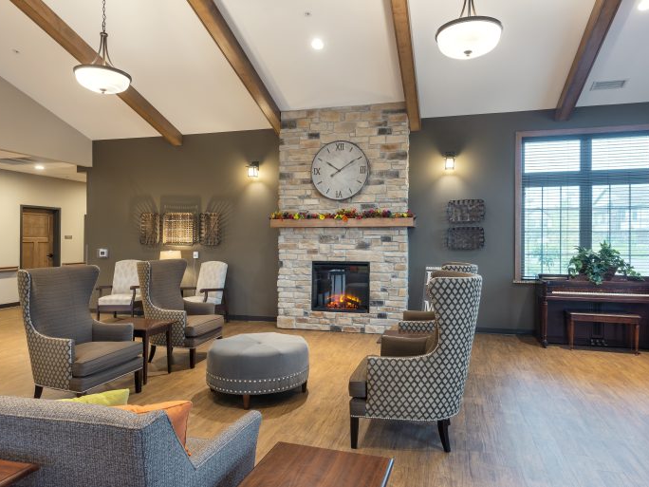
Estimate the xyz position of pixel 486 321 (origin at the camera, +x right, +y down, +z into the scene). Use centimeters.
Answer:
(219, 105, 579)

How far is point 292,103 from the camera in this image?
20.0 feet

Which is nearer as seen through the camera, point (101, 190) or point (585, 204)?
point (585, 204)

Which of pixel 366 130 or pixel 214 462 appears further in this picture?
pixel 366 130

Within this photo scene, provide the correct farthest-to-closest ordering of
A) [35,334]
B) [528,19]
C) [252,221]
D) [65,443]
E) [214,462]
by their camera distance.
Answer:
[252,221], [528,19], [35,334], [214,462], [65,443]

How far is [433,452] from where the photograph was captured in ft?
8.58

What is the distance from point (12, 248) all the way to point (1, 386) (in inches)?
211

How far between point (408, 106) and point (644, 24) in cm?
252

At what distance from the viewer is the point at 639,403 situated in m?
3.33

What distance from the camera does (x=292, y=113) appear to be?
624 centimetres

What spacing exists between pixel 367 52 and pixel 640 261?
4249 mm

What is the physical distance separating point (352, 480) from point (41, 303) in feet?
9.92

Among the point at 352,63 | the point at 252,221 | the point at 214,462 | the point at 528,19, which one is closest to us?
the point at 214,462

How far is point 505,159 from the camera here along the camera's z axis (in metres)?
5.74

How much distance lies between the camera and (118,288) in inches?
271

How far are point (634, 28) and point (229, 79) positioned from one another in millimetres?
4598

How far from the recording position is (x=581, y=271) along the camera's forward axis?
509 centimetres

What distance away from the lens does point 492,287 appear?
5.74 m

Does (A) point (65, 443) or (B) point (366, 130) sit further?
(B) point (366, 130)

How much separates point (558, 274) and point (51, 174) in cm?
898

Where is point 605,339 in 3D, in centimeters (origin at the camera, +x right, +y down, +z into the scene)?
(334, 114, 506)

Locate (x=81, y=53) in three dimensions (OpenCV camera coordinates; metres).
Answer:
(-2.84, -2.21, 5.11)

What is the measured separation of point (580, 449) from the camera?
2.63m
